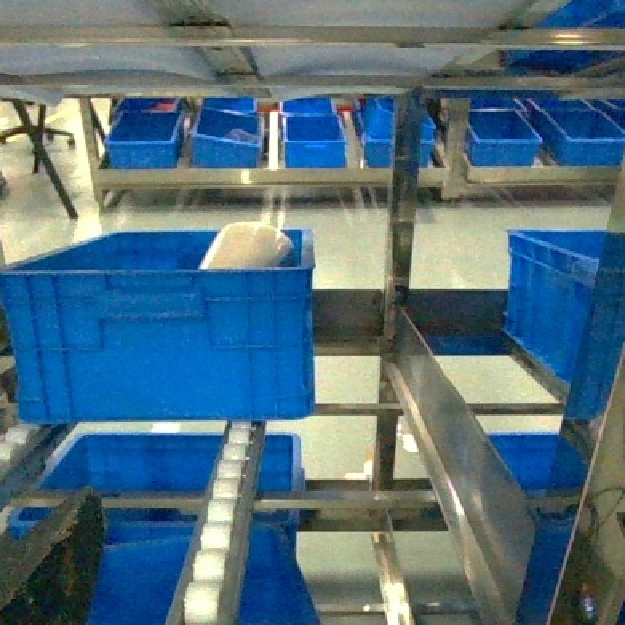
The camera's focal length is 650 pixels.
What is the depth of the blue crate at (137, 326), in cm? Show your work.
Actual size ≈ 30.1 cm
Edge pixels: (9, 329), (310, 323)
Size in pixels = √((310 − 9)² + (329 − 323)²) = 301 px
Depth = focal length × actual size / size in pixels = 650 × 30.1 / 301 = 65.0 cm
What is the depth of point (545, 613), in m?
0.346
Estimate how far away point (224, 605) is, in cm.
43.9
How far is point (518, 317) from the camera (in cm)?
98.4
